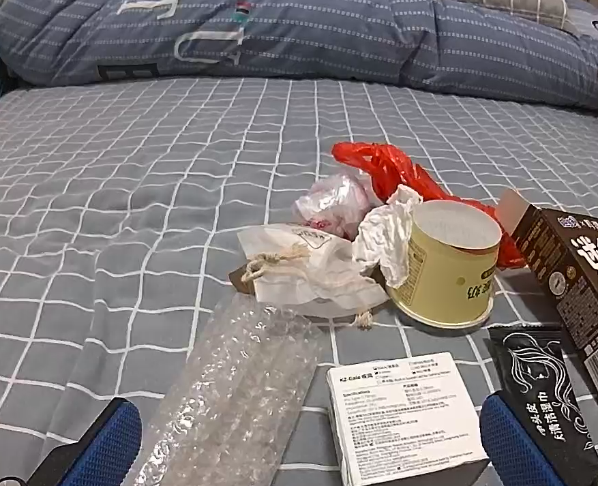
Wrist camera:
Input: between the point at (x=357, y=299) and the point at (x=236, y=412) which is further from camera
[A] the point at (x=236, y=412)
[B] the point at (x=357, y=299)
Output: [B] the point at (x=357, y=299)
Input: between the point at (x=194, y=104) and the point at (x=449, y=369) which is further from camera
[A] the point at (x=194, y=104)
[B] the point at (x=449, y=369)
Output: [A] the point at (x=194, y=104)
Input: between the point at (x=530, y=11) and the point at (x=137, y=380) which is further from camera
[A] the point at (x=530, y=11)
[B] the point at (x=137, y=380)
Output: [A] the point at (x=530, y=11)
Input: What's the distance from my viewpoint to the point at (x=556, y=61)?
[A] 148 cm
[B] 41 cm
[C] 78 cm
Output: [C] 78 cm
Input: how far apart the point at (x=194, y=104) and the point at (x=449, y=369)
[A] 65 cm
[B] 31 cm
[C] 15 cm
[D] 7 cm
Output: [A] 65 cm
